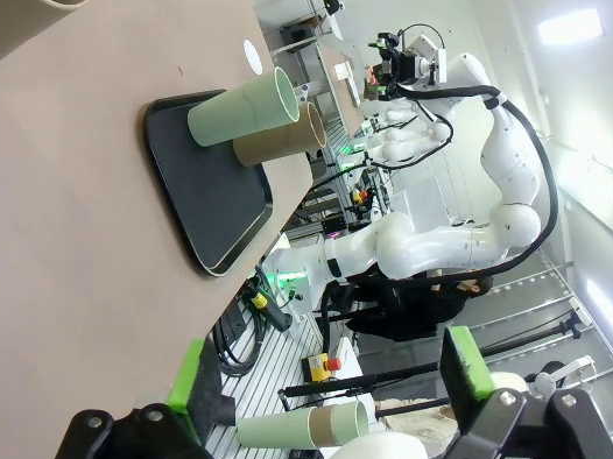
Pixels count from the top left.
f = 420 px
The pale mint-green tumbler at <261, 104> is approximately 7.1 centimeters in width.
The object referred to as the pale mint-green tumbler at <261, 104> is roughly 17.3 centimeters long.
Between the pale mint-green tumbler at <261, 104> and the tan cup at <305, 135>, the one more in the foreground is the pale mint-green tumbler.
